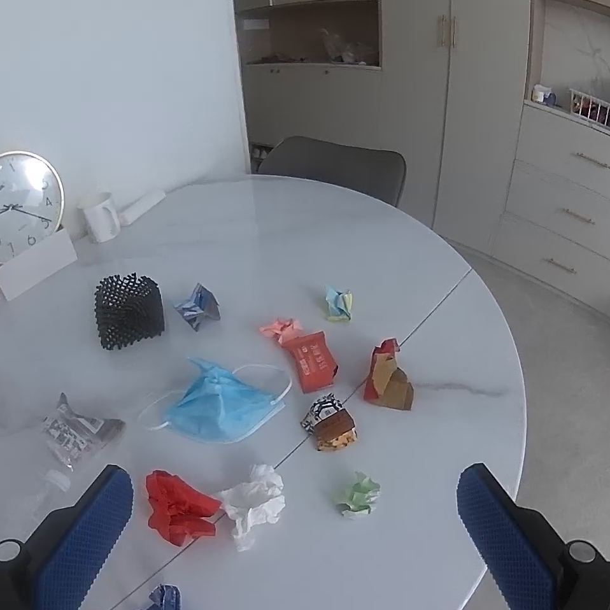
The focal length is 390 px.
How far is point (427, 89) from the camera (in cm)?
159.9
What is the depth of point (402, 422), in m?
0.445
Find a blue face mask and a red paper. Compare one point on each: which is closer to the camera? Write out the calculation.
Blue face mask: pixel (218, 409), depth ≈ 41.2 cm
Red paper: pixel (179, 506), depth ≈ 36.2 cm
Comparison: 36.2 < 41.2
Closer to the camera: red paper
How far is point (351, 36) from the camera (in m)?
1.806
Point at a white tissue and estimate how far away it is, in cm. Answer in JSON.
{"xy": [257, 500], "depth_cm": 36.2}
